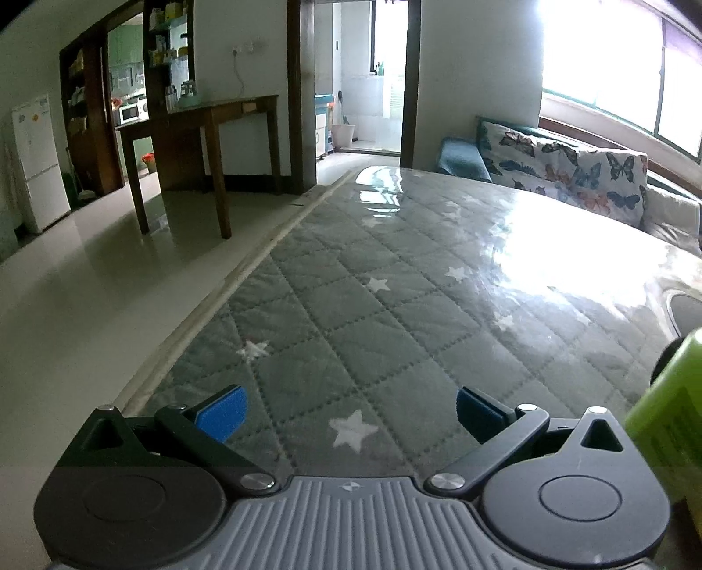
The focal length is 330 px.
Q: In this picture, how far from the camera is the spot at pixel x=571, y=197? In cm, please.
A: 141.1
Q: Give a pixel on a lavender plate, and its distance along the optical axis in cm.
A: not found
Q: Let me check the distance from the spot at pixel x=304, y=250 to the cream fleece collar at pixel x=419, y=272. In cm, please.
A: not found
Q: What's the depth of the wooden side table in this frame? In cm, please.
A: 139.8
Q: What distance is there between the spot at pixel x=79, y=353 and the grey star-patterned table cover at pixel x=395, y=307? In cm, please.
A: 148.5
